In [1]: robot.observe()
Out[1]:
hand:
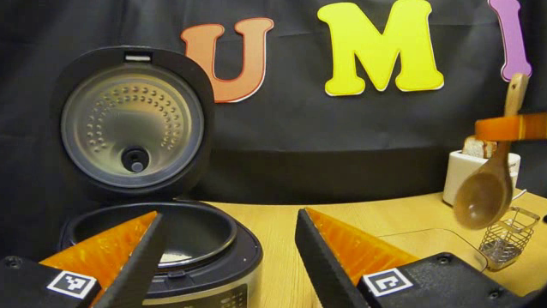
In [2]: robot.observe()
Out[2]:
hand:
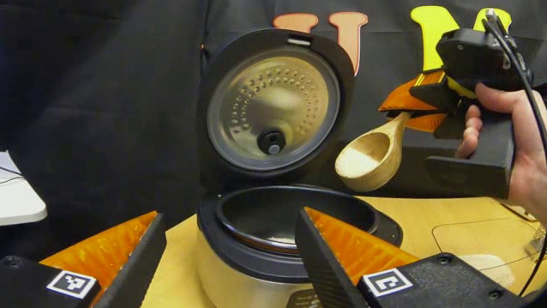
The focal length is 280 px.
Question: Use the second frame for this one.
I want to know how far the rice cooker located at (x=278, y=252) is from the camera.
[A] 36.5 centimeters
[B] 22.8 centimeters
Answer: B

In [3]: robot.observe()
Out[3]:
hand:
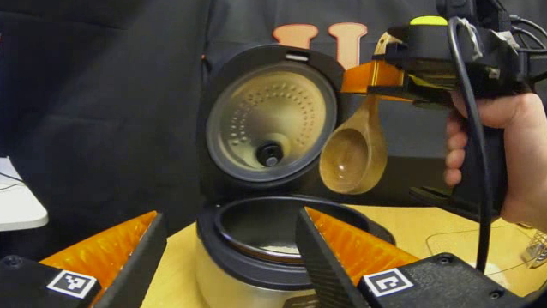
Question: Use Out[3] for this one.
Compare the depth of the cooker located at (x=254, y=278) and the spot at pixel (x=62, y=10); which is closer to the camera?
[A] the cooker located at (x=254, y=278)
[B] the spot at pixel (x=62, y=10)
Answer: A

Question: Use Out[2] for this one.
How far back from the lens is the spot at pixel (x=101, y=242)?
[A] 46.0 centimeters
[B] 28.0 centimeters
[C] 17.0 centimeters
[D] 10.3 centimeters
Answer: D

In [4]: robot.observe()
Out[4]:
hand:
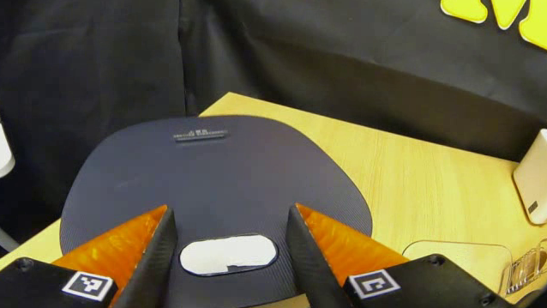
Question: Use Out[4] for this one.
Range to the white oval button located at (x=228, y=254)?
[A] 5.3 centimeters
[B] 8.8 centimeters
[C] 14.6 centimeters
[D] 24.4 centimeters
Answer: C

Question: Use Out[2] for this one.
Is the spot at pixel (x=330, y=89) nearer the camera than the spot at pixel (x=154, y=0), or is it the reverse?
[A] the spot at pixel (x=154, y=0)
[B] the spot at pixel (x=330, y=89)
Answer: B

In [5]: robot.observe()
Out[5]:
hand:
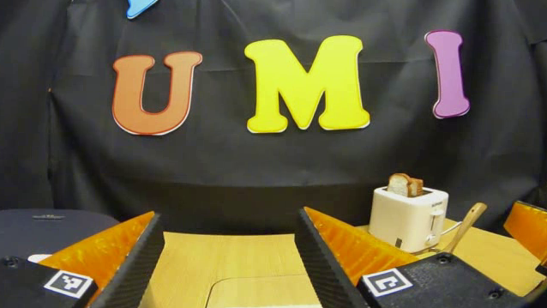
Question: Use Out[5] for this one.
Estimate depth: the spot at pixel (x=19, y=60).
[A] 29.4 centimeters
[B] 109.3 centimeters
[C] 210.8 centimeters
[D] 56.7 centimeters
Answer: D

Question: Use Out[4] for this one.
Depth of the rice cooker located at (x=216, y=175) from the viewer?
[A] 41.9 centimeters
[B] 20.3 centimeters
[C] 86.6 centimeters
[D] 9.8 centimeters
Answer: B

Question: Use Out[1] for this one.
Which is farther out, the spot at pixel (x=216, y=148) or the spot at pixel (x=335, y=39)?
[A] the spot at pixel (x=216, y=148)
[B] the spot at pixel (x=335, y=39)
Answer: A

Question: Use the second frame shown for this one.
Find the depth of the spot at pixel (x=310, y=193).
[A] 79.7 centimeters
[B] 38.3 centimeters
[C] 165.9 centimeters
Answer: B

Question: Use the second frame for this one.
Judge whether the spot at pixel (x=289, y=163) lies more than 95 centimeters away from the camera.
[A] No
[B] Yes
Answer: A

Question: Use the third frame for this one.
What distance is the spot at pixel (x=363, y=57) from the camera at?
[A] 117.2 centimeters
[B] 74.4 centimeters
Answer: B

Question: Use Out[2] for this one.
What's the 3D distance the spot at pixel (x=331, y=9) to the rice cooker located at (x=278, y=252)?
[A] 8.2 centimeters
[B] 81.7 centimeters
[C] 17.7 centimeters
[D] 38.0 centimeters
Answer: B

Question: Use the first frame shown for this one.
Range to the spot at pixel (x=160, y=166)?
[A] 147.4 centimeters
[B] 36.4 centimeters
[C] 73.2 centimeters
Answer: B

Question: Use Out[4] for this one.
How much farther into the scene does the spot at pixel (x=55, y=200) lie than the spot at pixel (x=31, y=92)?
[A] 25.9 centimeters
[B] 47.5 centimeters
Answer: A

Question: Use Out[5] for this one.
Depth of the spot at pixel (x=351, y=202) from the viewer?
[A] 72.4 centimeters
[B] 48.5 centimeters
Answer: A

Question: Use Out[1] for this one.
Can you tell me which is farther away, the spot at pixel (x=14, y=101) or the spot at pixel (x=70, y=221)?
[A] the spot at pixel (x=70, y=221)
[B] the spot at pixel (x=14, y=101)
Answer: B

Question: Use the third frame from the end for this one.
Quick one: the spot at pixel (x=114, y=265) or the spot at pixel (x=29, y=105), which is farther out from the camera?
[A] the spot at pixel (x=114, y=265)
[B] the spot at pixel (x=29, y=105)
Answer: B

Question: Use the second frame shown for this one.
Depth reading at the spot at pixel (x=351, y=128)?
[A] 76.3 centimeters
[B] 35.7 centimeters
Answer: A

